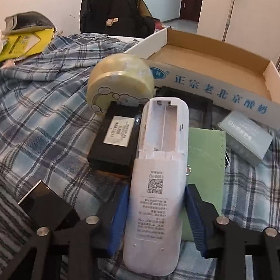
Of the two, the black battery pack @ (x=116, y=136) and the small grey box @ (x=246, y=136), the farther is the small grey box.
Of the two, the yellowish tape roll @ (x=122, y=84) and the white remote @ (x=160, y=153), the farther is the yellowish tape roll.
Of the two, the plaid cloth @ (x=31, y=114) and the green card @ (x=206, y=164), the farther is the plaid cloth.
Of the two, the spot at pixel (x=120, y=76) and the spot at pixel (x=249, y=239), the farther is the spot at pixel (x=120, y=76).
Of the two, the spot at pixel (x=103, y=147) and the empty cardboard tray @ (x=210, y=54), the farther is the empty cardboard tray @ (x=210, y=54).
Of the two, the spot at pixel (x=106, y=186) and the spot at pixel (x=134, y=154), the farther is the spot at pixel (x=106, y=186).
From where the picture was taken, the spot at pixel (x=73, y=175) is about 15.3 cm away.
